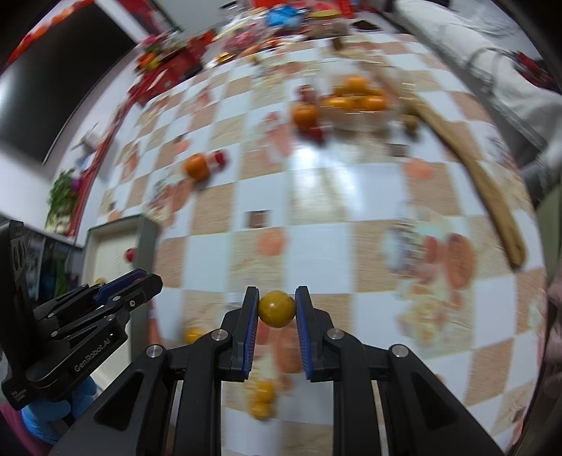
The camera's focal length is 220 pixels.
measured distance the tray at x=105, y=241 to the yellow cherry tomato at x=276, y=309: 39.4cm.
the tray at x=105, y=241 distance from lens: 32.2cm.
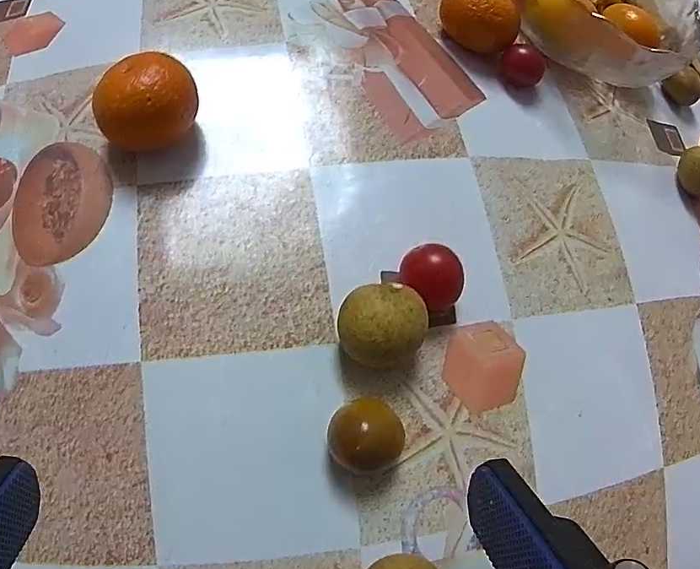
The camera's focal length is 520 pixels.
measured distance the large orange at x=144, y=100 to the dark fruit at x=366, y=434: 12.7cm.
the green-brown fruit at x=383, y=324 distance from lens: 14.7cm.
